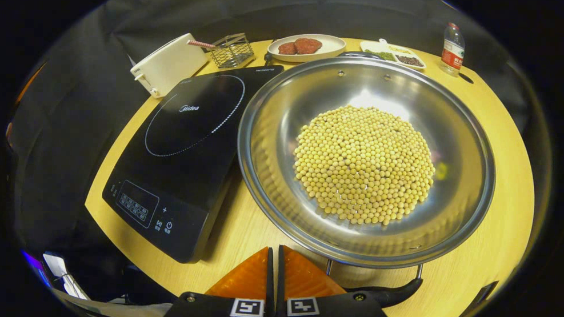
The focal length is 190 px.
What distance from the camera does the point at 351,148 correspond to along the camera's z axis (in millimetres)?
197

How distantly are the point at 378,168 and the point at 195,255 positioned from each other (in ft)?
0.691

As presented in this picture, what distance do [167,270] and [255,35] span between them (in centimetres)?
80.4

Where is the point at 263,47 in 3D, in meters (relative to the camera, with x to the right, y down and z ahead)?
(-0.055, -0.421, 0.503)

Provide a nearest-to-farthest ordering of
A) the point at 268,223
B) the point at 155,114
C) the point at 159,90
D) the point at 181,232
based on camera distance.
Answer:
1. the point at 181,232
2. the point at 268,223
3. the point at 155,114
4. the point at 159,90

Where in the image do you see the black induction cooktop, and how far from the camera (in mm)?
(174, 152), 215 mm

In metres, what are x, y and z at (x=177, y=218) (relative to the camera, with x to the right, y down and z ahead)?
(-0.108, 0.069, 0.159)

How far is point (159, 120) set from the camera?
27.7cm

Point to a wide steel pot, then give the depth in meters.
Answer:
[271,152], 0.190 meters

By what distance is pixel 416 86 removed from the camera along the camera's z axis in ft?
0.600

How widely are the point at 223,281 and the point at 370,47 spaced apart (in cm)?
58.0

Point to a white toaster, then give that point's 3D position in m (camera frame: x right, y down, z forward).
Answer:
[166, 67], at (-0.307, -0.294, 0.368)

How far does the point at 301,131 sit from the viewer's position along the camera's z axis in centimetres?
22.3

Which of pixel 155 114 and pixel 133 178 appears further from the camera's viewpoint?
pixel 155 114

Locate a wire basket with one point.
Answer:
(231, 51)

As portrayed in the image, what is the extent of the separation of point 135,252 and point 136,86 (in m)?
0.889

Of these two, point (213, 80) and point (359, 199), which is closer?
point (359, 199)

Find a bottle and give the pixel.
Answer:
(452, 41)

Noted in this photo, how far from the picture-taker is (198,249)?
0.143m

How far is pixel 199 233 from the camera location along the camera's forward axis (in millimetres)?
147

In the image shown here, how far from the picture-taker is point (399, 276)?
0.393 ft

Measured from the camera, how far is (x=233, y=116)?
0.230 metres
